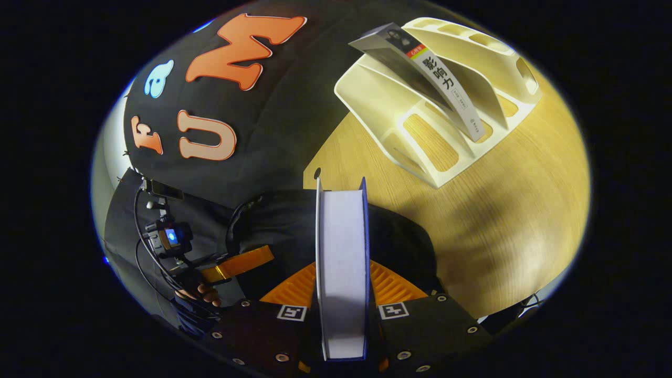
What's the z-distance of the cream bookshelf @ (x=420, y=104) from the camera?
12.0 inches
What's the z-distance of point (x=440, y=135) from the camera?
10.1 inches
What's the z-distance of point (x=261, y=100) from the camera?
17.7 inches
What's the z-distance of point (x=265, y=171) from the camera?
30.5 inches
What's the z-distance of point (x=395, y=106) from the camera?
12.8 inches
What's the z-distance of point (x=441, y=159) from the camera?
9.7 inches
